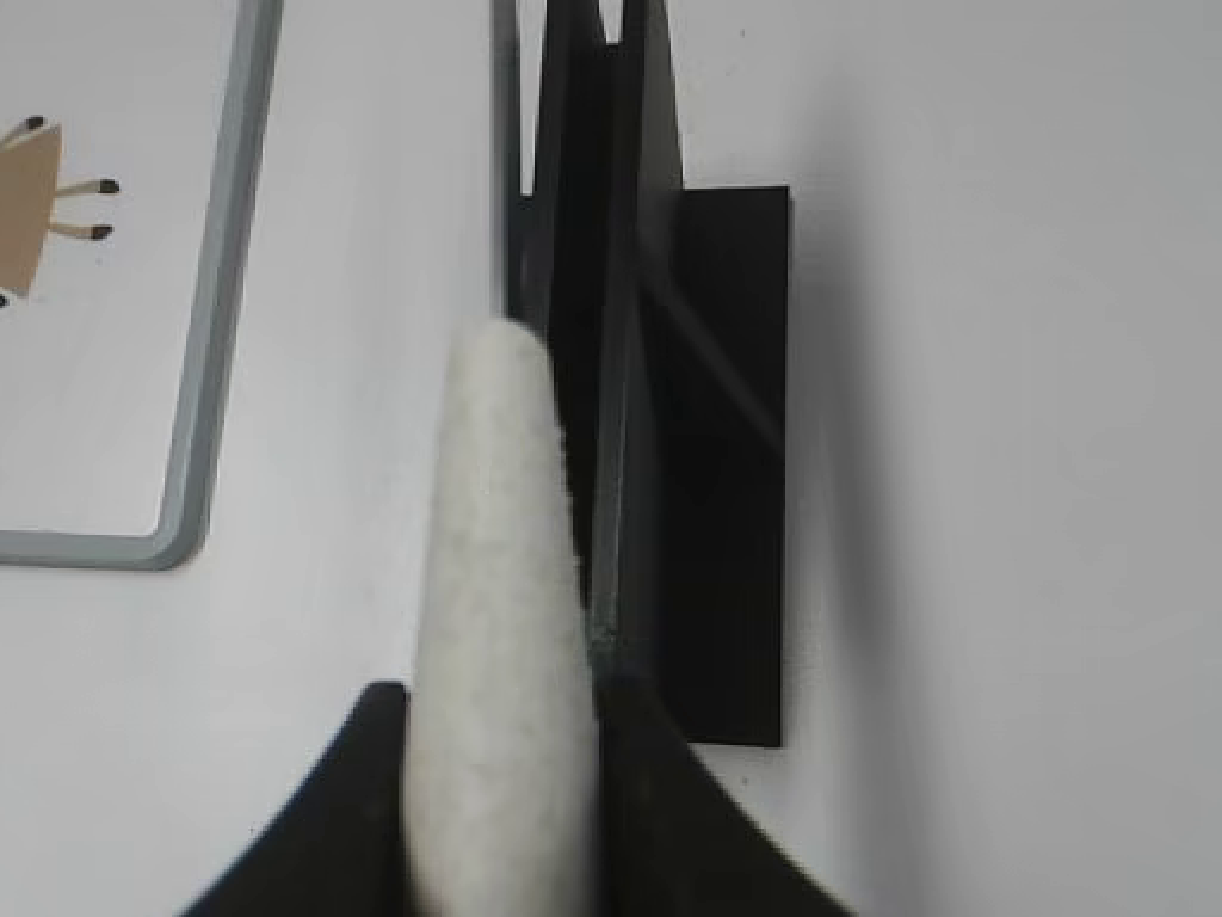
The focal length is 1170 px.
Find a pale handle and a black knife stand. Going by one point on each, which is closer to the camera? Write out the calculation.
Pale handle: pixel (504, 693), depth ≈ 9.8 cm
Black knife stand: pixel (645, 361), depth ≈ 22.5 cm
Comparison: 9.8 < 22.5
Closer: pale handle
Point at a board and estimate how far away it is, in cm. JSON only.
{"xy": [113, 361], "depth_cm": 35.7}
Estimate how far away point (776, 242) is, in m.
0.331
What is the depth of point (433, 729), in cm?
9.7
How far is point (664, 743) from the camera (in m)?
0.102
